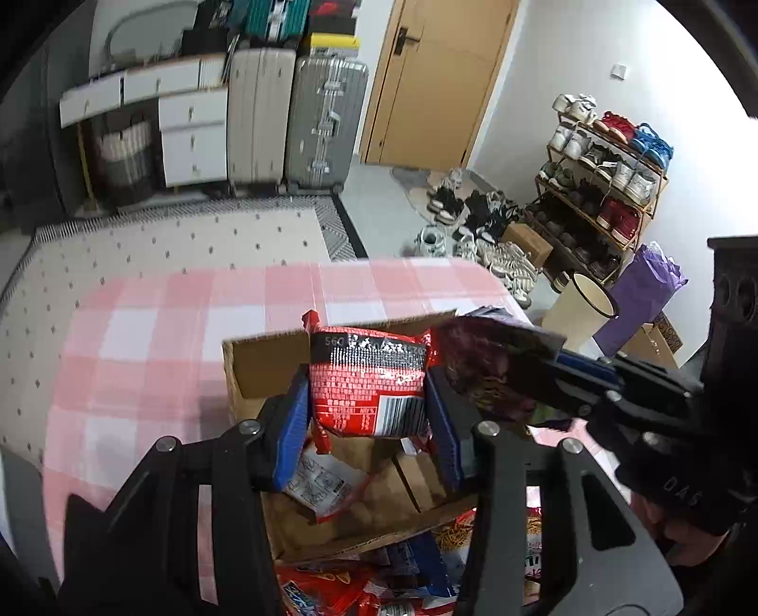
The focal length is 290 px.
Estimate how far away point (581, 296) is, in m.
0.861
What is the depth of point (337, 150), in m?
1.361
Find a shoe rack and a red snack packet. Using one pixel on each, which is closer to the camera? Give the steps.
Shoe rack: at (602, 176), depth: about 96.2 cm
Red snack packet: at (367, 379), depth: about 10.7 cm
Compare the depths: 10.7 < 96.2
Closer to the camera: red snack packet
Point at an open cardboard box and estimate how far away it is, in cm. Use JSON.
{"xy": [266, 365], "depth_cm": 21.1}
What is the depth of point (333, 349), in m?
0.109
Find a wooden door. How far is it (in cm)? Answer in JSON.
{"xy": [441, 76], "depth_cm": 160.1}
